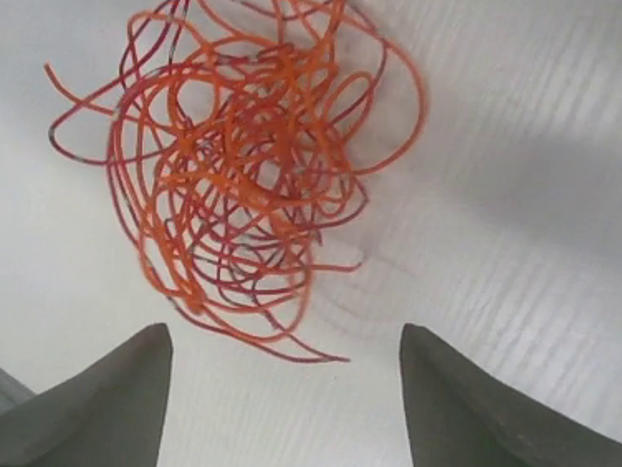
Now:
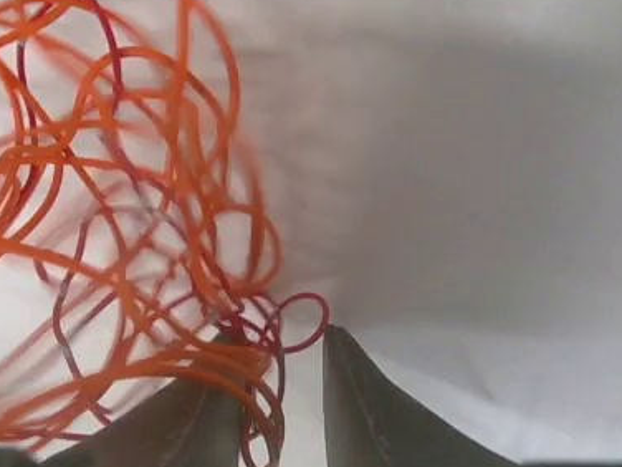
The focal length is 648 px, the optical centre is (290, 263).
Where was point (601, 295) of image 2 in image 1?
[607, 193]
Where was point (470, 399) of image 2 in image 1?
[497, 260]
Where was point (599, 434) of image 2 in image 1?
[580, 297]
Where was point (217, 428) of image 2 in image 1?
on the gripper
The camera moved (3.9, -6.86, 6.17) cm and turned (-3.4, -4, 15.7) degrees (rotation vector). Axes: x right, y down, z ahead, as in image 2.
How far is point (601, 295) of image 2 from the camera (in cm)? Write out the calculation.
Same point in image 1: (607, 193)
Lens distortion: small
With the camera's turn undone = (607, 193) rotated by (3.4, 4, -15.7) degrees = (631, 57)
Shift in y = 57 - 295 = -238 px
Pixels from centre = 57 - 263 = -206 px
Depth = (focal length * move down - pixels from centre * move ahead) / shift = (648 * (-6.86) - (-206) * 6.17) / (-238) = (-4445.28 - (-1271.02)) / (-238) = -3174.26 / (-238) = 13.3 cm
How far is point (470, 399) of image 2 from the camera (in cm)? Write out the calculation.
Same point in image 1: (497, 260)
Lens distortion: small
With the camera's turn undone = (497, 260) rotated by (3.4, 4, -15.7) degrees = (534, 157)
Shift in y = 157 - 399 = -242 px
Pixels from centre = 157 - 263 = -106 px
Depth = (focal length * move down - pixels from centre * move ahead) / shift = (648 * (-6.86) - (-106) * 6.17) / (-242) = (-4445.28 - (-654.02)) / (-242) = -3791.26 / (-242) = 15.7 cm
